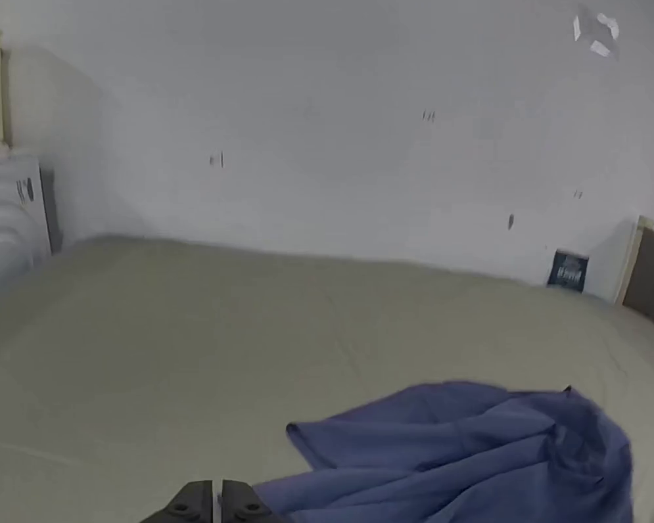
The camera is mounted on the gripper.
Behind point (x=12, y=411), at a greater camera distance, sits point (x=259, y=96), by 73.1 cm.
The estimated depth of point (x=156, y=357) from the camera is 50.6 cm.
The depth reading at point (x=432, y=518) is 30.4 cm.
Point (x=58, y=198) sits 110.3 cm from the camera.
